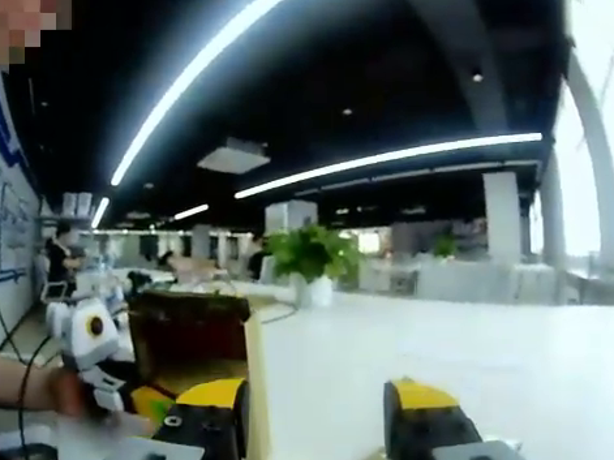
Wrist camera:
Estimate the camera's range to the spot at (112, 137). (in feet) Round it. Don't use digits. Ten feet
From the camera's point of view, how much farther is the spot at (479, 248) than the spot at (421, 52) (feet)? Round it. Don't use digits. Nine feet
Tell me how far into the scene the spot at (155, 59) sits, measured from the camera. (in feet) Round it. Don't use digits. Seven feet
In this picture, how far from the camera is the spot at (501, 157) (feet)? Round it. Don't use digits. Fifteen feet
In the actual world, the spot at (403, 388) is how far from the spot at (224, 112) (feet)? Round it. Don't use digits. Twelve feet
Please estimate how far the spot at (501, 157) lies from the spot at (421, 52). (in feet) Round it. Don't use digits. Twelve feet
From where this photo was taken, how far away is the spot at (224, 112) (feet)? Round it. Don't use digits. Ten feet
